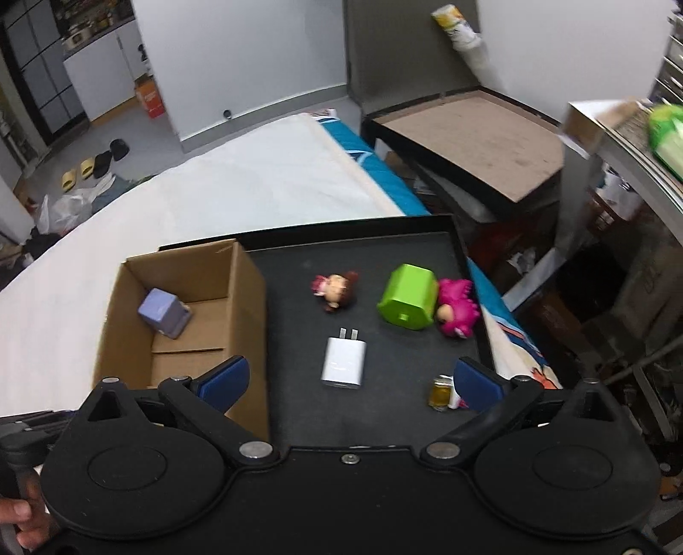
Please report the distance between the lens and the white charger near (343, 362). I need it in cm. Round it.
31 centimetres.
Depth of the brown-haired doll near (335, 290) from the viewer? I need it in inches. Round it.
It's about 14 inches away.
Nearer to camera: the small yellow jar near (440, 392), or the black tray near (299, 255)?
I'd say the small yellow jar.
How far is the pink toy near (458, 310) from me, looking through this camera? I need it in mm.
It's about 319 millimetres away.
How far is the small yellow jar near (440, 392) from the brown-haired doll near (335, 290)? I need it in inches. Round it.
Straight line: 6 inches.
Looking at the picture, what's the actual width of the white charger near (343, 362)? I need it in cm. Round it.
Best guess: 4 centimetres.
